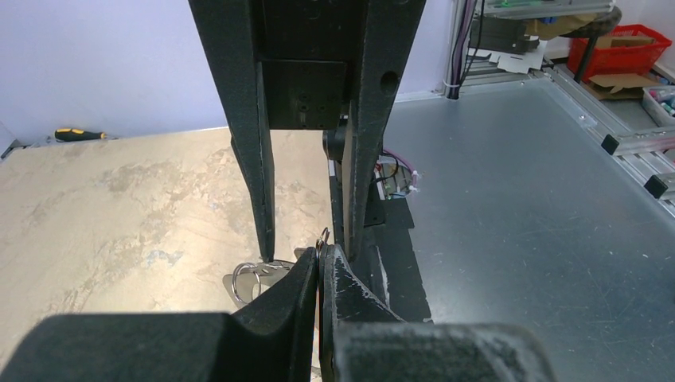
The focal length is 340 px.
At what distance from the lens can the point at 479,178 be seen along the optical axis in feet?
1.938

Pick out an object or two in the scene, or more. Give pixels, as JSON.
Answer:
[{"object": "keyring", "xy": [323, 237]}]

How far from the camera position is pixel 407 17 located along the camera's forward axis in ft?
0.402

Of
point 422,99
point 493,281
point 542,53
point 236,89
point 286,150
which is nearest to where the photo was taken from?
point 236,89

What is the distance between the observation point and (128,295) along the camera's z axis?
47.9 centimetres

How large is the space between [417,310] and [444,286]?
51mm

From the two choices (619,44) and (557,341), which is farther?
(619,44)

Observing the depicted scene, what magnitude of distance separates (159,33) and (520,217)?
74.7cm

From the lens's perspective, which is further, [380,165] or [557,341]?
[380,165]

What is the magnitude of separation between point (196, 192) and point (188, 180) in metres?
0.046

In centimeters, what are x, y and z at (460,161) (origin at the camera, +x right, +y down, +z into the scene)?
(21.6, -6.0, 62.6)

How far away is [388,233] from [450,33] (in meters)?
0.455

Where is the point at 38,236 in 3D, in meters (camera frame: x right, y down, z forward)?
(-0.513, 0.072, 0.570)

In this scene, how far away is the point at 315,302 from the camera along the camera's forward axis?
0.360 feet

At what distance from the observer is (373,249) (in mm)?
503

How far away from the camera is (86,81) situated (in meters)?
0.732

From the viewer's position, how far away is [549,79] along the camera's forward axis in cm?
81.2

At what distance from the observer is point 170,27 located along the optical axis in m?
0.667
